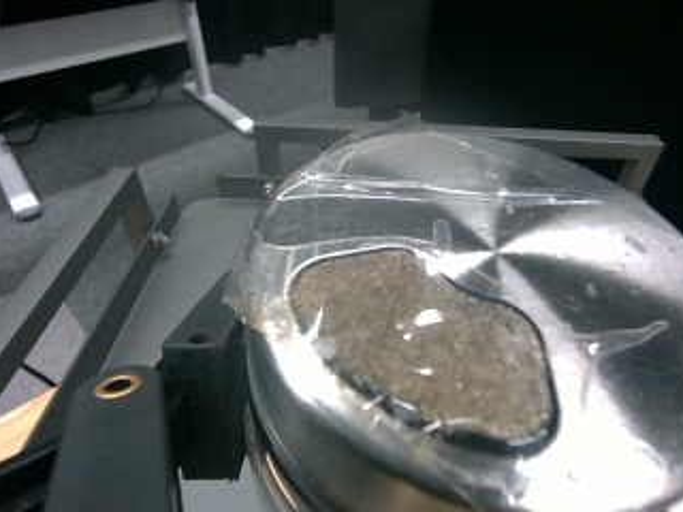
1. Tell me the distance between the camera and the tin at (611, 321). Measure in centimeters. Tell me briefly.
The tin at (611, 321) lies at roughly 6.8cm from the camera.
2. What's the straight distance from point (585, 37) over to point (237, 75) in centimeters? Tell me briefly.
The distance from point (585, 37) to point (237, 75) is 235.8cm.
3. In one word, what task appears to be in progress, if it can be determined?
Unclear
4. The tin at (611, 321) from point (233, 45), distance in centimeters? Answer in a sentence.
A straight line from the tin at (611, 321) to point (233, 45) would be 297.5cm long.
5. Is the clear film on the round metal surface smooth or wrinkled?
Wrinkled in places
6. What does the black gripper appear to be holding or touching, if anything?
Possibly the round metal object's side
